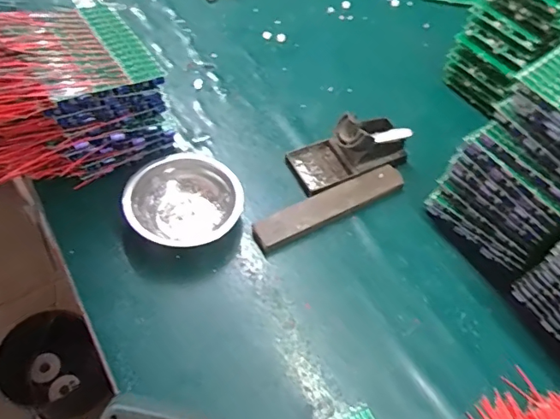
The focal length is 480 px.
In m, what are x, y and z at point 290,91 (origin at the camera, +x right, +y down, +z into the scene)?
(0.015, -0.170, 0.701)

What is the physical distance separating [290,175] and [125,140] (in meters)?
0.205

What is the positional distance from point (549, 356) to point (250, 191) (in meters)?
0.379

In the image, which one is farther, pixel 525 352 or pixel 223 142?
pixel 223 142

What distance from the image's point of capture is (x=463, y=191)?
1.822ft

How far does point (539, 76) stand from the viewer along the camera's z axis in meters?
0.437

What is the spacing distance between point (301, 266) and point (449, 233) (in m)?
0.191

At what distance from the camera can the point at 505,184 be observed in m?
0.495

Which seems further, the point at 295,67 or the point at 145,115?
the point at 295,67

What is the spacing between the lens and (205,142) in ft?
2.097

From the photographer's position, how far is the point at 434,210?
1.919 feet

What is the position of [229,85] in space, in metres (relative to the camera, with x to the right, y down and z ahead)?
(-0.073, -0.181, 0.705)

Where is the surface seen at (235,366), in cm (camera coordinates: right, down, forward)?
(-4.4, 15.4, 47.4)

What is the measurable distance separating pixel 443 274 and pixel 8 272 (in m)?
1.096

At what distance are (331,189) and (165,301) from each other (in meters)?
0.234

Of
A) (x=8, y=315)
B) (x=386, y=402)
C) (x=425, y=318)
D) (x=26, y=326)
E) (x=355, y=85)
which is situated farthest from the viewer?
(x=8, y=315)

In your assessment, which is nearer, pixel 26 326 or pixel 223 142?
pixel 223 142

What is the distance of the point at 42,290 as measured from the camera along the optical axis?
1.207 m

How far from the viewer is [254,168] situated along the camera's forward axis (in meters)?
0.618

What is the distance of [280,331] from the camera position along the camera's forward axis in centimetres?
50.1

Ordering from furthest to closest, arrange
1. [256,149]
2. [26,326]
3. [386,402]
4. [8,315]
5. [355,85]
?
[8,315] → [26,326] → [355,85] → [256,149] → [386,402]

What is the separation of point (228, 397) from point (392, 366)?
166mm

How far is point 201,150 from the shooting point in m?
0.640
